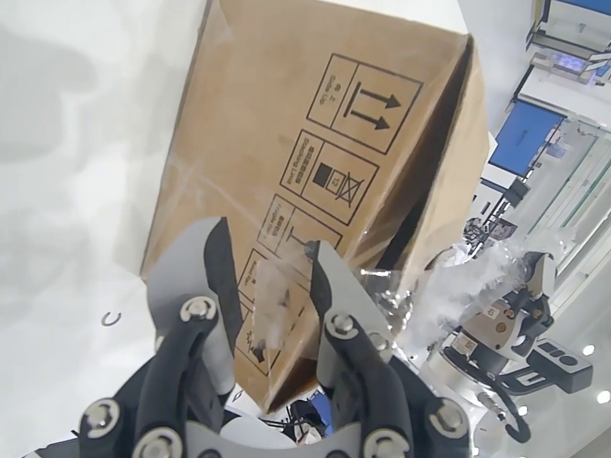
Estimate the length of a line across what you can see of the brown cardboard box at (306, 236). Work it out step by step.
True size ≈ 23.5 cm
Edges: (263, 407), (364, 11)
Size in pixels = sqrt((364 - 263)^2 + (407 - 11)^2) = 409 px
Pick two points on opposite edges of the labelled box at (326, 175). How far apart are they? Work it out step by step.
True size ≈ 3.2 cm
Edges: (312, 203), (341, 148)
Size in pixels = sqrt((341 - 312)^2 + (203 - 148)^2) = 62 px
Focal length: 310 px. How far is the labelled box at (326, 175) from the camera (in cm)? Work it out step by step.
Depth = focal length * true size / size in pixels = 310 * 3.2 / 62 = 16.0 cm
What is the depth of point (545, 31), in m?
3.992
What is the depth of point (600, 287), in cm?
469.8
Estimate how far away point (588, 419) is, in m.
4.547
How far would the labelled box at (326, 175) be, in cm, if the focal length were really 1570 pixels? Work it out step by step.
Depth = focal length * true size / size in pixels = 1570 * 3.2 / 62 = 81.0 cm
